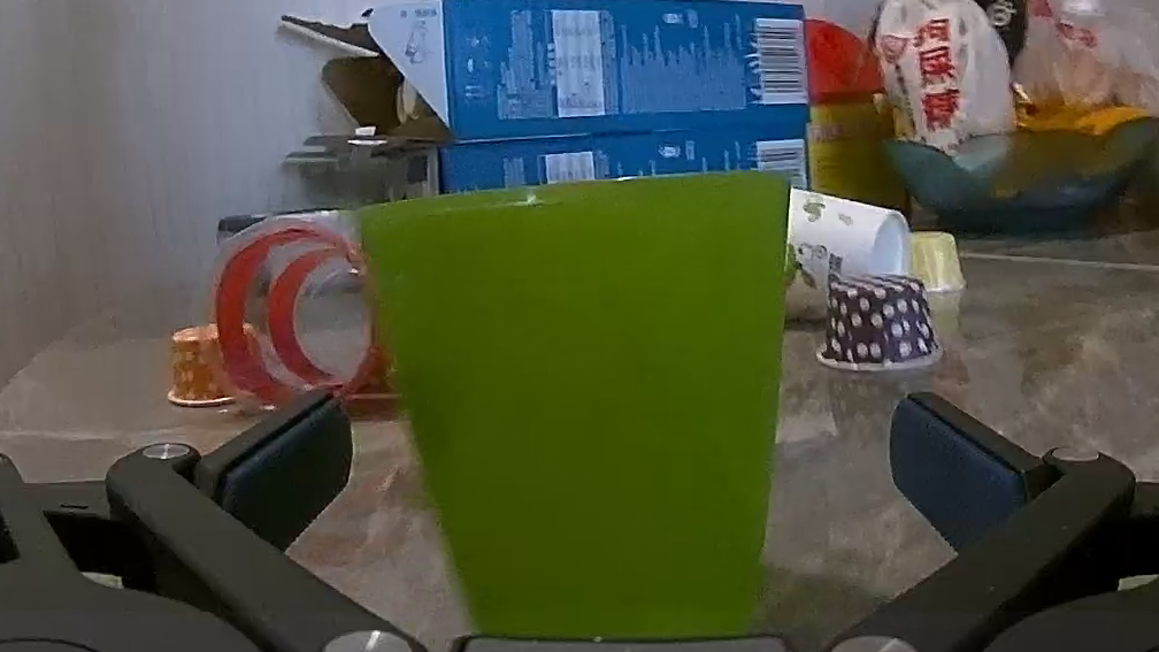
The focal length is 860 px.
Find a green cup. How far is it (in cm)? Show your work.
Position in the image: (583, 340)
Endpoints: (411, 423), (776, 401)
Size in pixels = sqrt((776 - 411)**2 + (423 - 401)**2) = 366 px
Actual size ~ 5.3 cm
Distance from the camera = focal length * actual size / size in pixels = 860 * 5.3 / 366 = 12.5 cm
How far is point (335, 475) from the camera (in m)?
0.123
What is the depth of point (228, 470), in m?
0.097
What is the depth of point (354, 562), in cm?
17.5
